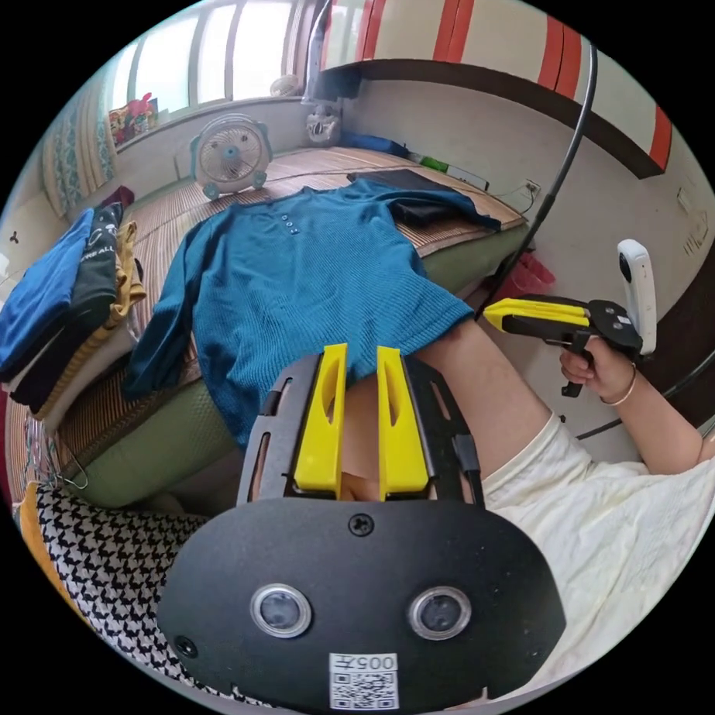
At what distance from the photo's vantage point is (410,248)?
0.446 m

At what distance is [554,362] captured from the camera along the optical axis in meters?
1.128

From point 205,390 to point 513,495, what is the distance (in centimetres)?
46.9

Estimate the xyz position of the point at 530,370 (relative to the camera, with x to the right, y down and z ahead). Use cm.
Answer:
(103.9, 7.7, 106.5)

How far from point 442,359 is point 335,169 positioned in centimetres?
117.8

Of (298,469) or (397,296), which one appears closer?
(298,469)

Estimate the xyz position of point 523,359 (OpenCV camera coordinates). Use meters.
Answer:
(1.006, 0.007, 1.097)

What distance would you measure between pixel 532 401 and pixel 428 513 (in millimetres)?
293

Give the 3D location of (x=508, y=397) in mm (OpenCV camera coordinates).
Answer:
(199, 53, 243)

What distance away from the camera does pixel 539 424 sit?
0.224 meters

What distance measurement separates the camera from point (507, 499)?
0.680 feet

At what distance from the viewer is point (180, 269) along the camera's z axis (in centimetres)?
35.2

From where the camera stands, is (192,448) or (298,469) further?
(192,448)

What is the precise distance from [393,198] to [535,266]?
47.42 inches

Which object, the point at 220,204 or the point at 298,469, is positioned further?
the point at 220,204

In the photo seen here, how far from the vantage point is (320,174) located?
80.6 cm

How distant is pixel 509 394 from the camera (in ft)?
0.802

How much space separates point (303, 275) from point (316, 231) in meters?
0.173

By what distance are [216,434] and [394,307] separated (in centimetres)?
33.9

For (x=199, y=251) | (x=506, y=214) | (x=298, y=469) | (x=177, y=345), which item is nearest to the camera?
(x=298, y=469)

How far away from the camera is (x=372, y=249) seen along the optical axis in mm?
468

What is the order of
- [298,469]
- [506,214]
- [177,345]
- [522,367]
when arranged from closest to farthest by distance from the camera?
1. [298,469]
2. [177,345]
3. [506,214]
4. [522,367]

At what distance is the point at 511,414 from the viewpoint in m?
0.238
